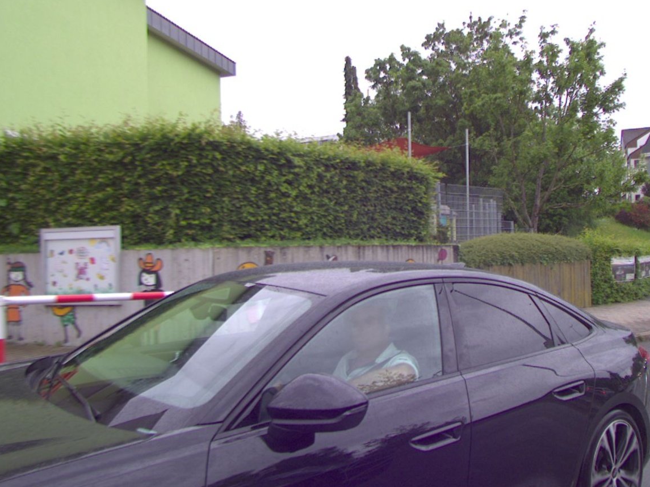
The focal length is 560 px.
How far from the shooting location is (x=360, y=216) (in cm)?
1055

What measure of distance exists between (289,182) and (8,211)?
455 cm

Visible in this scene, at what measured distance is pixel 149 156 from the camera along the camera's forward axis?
8741 mm

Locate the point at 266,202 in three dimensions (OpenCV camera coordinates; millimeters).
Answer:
(-939, -653, 9373)

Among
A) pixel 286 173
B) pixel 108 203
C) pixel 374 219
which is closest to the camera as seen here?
pixel 108 203

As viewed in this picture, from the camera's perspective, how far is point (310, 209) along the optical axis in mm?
9901

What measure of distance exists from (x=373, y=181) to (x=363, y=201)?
42 cm

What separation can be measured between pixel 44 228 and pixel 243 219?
2800 mm

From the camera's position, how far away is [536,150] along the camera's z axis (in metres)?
23.1

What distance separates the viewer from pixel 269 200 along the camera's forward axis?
938 cm

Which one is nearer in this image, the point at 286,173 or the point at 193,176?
the point at 193,176

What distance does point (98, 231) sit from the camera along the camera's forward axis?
8.18 meters

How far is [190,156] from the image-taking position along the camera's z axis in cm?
854

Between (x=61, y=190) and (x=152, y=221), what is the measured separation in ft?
5.54

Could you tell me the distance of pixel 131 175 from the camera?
28.9ft

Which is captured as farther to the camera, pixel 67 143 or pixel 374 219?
pixel 374 219

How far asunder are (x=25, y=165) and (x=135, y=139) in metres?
2.10

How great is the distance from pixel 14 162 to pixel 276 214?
4283 millimetres

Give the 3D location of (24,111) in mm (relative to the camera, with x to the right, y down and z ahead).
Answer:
(-7748, -3302, 15355)

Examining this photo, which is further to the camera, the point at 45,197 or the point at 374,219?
the point at 374,219

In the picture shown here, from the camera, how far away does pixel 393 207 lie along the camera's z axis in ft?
36.8

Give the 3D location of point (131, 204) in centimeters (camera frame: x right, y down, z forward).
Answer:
(-291, -57, 883)

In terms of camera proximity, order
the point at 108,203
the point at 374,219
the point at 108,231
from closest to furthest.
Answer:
1. the point at 108,231
2. the point at 108,203
3. the point at 374,219
